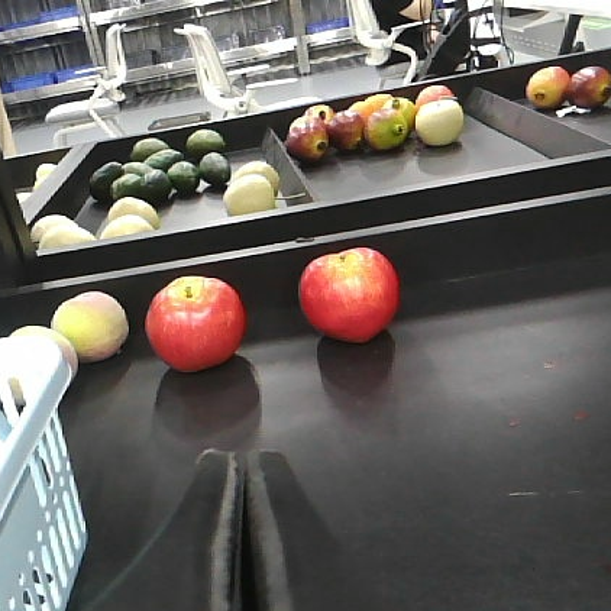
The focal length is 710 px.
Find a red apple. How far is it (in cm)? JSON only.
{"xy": [348, 288], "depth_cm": 67.0}
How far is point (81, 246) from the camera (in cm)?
91.5
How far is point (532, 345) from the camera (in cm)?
64.7
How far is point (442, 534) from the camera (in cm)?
46.0
